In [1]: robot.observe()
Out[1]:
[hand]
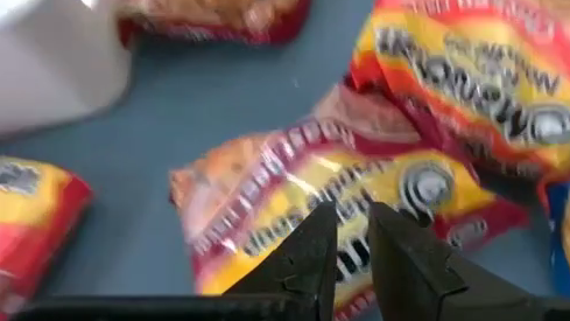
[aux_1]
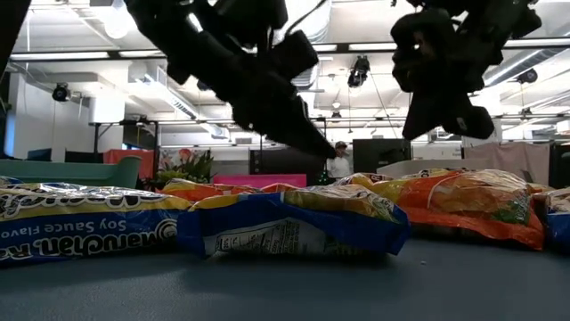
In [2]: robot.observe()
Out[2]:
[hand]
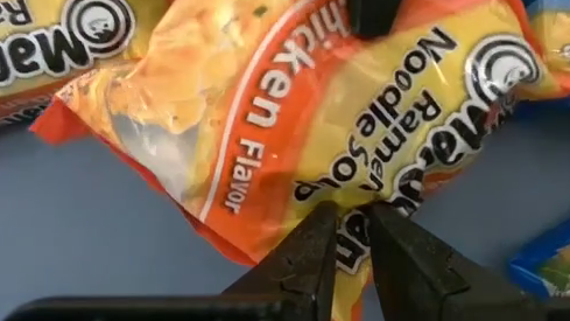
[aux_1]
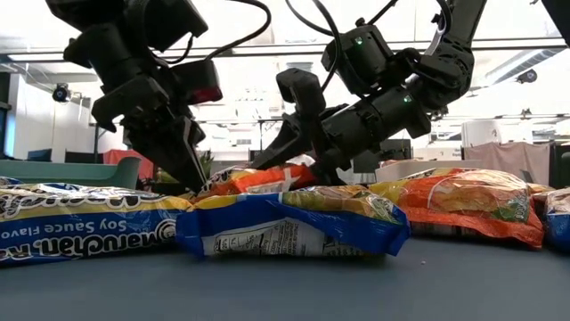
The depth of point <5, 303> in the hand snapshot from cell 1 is 18.4 centimetres.
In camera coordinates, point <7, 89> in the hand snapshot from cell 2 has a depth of 13.5 centimetres.
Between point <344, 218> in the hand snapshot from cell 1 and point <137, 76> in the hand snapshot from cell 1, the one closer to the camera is point <344, 218> in the hand snapshot from cell 1.
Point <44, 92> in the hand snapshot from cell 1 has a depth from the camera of 23.4 centimetres.
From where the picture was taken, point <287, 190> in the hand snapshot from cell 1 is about 14.5 centimetres away.
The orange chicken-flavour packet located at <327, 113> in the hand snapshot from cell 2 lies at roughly 9.7 centimetres from the camera.
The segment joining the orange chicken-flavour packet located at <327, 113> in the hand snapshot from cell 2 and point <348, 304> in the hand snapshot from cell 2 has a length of 5.4 centimetres.
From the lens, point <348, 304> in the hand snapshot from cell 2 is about 10.6 centimetres away.
